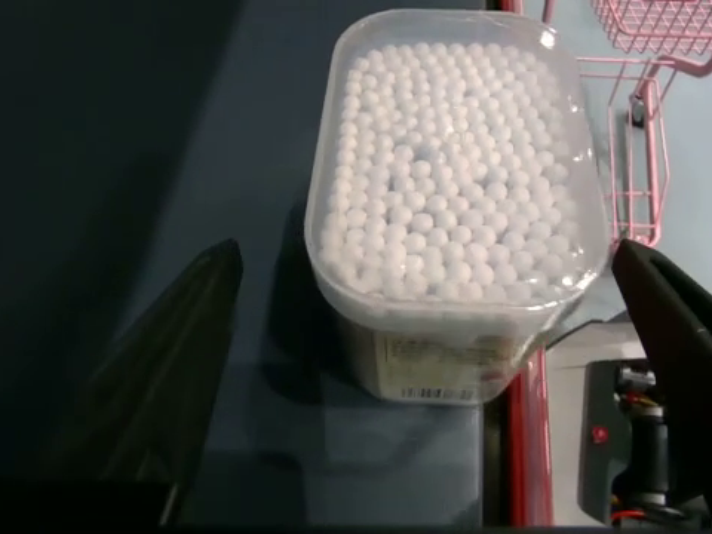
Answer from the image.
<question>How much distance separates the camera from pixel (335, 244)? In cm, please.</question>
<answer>about 10.1 centimetres</answer>
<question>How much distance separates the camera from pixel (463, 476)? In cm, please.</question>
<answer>about 15.2 centimetres</answer>
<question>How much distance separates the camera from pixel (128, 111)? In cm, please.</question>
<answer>about 25.4 centimetres</answer>
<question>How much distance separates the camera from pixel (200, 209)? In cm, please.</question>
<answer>about 22.2 centimetres</answer>
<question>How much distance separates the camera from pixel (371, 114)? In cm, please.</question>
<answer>about 11.8 centimetres</answer>
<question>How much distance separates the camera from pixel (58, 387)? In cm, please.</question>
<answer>about 18.9 centimetres</answer>
